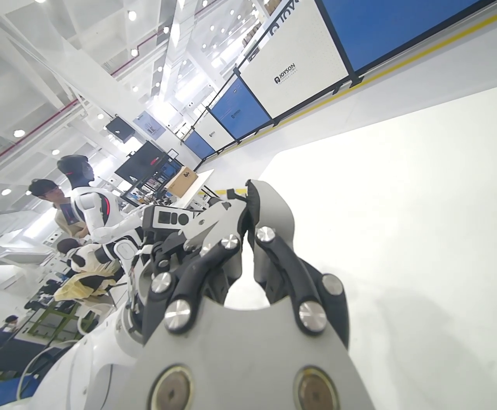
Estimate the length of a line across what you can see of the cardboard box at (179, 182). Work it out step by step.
Real size ≈ 31.1 cm
Endpoints: (171, 193), (191, 169)
Size in the image = sqrt((191 - 171)^2 + (193 - 169)^2) = 31 px
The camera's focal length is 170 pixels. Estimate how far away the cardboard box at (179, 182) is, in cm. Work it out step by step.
Distance from the camera = focal length * real size / size in the image = 170 * 31.1 / 31 = 170.5 cm
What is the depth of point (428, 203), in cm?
24.9
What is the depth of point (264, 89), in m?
2.702
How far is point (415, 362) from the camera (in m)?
0.171
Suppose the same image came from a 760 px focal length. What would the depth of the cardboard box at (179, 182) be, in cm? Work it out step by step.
Distance from the camera = focal length * real size / size in the image = 760 * 31.1 / 31 = 762.5 cm
